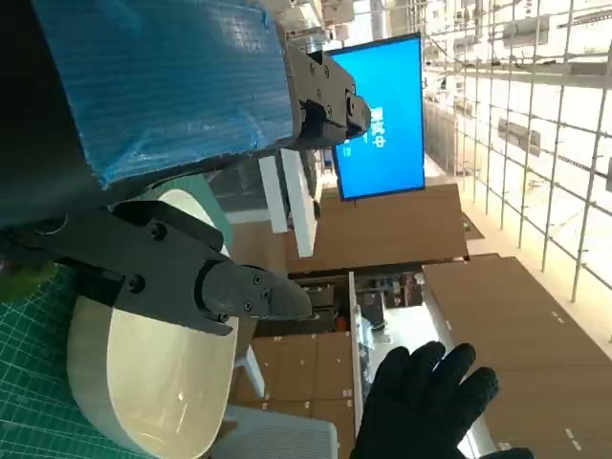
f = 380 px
The spot at pixel (44, 373) closer than the plate at (144, 383)? Format: JSON

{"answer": true}

Determine whether the spot at pixel (155, 331) is positioned farther from the camera than the spot at pixel (34, 326). Format: JSON

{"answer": true}

Camera distance of the spot at pixel (345, 232)? (in inches) Format: JSON

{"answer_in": 123.4}

What's the depth to the spot at pixel (186, 344)? (in inches) Format: JSON

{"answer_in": 17.0}

depth from camera for the spot at pixel (297, 172)
(in inches) Format: JSON

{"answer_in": 52.6}

Estimate depth: the spot at pixel (77, 391). (in inches) Format: JSON

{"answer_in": 9.7}

